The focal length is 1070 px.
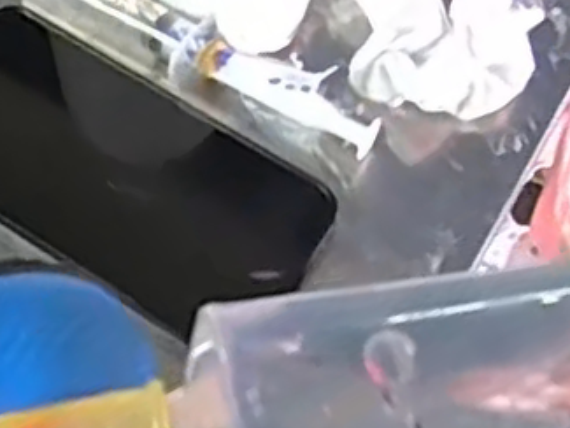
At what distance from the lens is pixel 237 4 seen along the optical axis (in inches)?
15.27

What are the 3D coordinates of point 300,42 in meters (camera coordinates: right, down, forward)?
(0.006, -0.065, 0.405)

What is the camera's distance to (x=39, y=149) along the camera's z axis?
366mm

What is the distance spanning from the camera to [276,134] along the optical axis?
38.1cm

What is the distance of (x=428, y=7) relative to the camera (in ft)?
1.279

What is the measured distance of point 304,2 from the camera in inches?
15.55

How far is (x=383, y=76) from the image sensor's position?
382mm

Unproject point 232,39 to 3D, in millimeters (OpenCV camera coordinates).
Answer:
(-19, -64, 389)

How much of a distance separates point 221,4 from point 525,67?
115 mm

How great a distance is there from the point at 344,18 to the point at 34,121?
123 mm

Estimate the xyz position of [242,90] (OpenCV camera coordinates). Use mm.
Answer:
(-15, -44, 379)

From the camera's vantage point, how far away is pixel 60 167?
0.365 metres

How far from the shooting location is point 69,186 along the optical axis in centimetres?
36.4

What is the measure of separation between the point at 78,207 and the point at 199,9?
8.7 cm

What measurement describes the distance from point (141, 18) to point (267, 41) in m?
0.047

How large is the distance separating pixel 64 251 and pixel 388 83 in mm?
129

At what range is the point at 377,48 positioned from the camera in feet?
1.269
